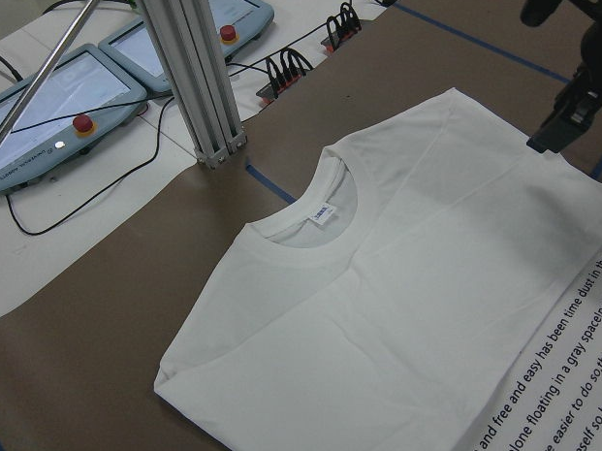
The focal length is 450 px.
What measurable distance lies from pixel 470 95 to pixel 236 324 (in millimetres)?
447

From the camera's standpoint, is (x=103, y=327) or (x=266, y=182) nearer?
(x=103, y=327)

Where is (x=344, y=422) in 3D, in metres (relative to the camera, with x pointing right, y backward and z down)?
(0.041, -0.419, 0.184)

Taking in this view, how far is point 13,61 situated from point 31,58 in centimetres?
3.8

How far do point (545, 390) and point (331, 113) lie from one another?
0.422 metres

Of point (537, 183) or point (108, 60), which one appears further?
point (108, 60)

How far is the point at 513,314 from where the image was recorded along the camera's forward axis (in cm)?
46.0

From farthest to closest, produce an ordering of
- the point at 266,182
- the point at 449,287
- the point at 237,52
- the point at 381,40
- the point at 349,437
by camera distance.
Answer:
the point at 237,52, the point at 381,40, the point at 266,182, the point at 449,287, the point at 349,437

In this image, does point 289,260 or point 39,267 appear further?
point 39,267

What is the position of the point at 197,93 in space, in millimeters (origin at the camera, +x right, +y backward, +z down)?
(-115, -503, -147)

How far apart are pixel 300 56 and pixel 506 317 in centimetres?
51.3

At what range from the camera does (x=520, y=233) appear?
510 millimetres

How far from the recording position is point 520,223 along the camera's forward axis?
0.517m

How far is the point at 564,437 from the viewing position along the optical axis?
0.396m

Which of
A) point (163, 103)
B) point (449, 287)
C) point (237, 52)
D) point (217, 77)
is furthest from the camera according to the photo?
point (237, 52)

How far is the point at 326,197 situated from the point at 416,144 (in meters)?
0.144

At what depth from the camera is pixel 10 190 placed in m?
0.742

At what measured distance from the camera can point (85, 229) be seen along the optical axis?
692mm

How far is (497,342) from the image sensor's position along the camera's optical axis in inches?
17.55

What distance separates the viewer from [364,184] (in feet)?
1.858

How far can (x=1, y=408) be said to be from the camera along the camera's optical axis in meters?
0.452

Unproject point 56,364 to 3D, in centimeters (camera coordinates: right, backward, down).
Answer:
(-25.7, -47.3, 14.6)

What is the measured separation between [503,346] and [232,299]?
28.4 centimetres
